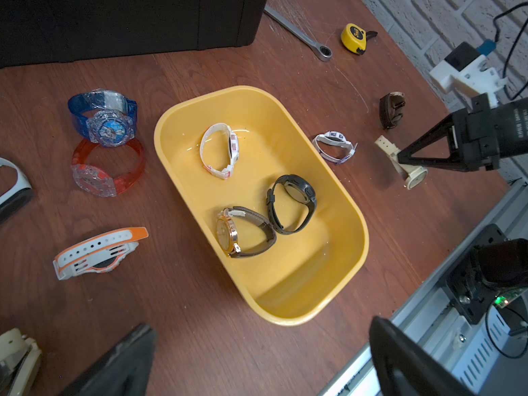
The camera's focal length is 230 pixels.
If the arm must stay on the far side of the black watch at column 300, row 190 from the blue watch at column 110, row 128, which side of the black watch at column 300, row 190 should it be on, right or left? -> right
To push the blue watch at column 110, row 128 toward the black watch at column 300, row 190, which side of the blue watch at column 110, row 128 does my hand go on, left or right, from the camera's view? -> left
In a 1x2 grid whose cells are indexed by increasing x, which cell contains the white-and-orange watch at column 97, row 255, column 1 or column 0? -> column 0
